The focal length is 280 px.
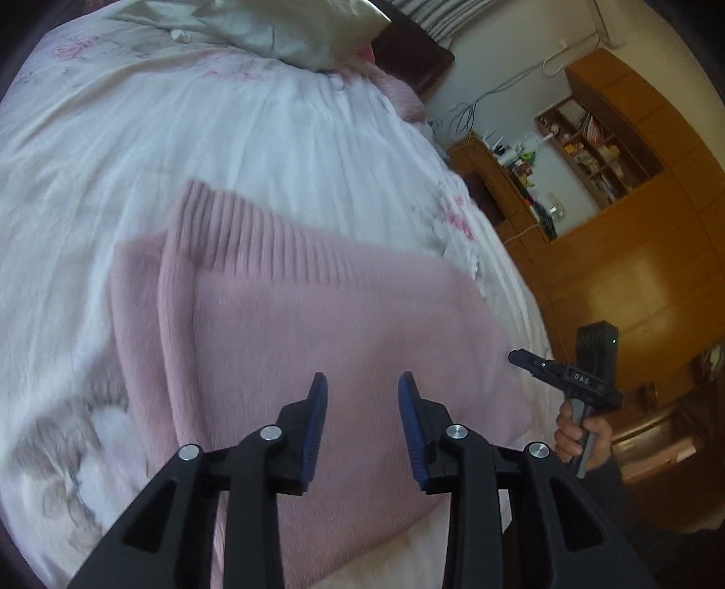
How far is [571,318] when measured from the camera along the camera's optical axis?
144.1 cm

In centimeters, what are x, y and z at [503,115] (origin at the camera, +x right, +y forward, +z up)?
(126.3, 181.7, 173.2)

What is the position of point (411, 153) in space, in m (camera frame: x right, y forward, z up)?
(0.135, 0.683, 0.431)

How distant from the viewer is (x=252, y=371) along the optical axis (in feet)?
0.510

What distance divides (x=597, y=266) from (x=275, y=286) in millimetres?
1950

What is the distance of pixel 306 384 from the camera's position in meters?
0.180

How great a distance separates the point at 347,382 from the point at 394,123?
32.60 inches

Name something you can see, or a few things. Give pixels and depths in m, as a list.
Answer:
- pink knit sweater (317, 326): 0.203 m

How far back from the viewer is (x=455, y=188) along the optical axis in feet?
2.554

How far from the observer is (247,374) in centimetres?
15.3

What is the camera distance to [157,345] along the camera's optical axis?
0.390ft

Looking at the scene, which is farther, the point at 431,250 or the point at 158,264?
the point at 431,250

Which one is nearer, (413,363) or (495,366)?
(413,363)

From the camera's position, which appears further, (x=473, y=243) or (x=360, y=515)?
(x=473, y=243)

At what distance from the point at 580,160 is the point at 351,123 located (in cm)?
244.4

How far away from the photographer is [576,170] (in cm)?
171.7

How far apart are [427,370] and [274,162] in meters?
0.272

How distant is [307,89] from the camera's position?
0.417 m
